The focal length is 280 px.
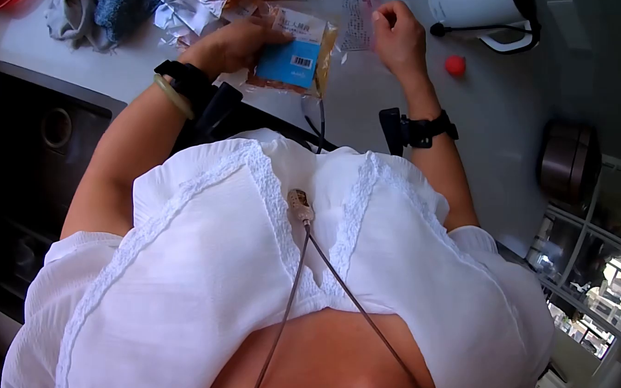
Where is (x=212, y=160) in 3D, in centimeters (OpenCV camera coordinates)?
(-6.8, -2.3, 18.7)

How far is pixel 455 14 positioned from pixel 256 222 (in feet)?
2.06

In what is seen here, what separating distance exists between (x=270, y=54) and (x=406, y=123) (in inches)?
8.41

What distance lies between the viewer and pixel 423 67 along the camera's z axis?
1.068 ft

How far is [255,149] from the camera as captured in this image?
0.597ft

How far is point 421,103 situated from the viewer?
32.9cm

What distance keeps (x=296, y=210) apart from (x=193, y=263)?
8.3 centimetres

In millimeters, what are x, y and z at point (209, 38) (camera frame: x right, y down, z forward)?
(-115, -186, 282)

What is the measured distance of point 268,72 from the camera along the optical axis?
36.0 centimetres

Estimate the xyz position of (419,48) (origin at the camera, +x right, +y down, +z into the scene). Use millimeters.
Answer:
(146, -189, 315)

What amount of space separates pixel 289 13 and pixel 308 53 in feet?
0.24

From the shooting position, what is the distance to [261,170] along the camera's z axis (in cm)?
17.9

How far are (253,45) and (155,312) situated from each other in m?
0.32

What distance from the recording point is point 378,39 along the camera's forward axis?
0.33 meters

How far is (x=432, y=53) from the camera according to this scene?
57.3 cm

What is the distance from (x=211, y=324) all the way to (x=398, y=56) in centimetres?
34.9

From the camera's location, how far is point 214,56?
0.29 metres

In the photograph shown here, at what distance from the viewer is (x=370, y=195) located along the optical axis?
0.650 ft
